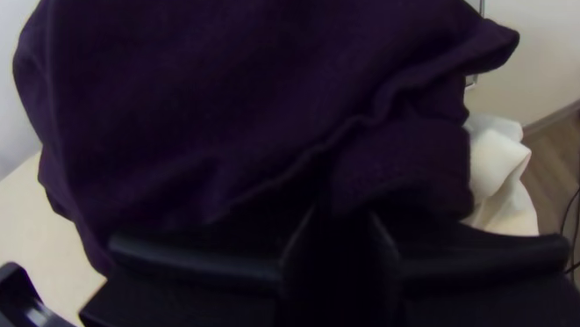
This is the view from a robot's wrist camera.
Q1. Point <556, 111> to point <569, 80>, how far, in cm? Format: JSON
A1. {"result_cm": 20.7}

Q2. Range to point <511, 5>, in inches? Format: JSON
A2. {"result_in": 18.1}

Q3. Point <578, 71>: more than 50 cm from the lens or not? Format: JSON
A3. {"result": true}

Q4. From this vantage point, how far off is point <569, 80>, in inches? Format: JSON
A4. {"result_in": 28.1}

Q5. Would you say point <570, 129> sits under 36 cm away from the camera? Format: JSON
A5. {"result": false}

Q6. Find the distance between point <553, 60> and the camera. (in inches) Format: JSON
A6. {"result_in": 24.3}

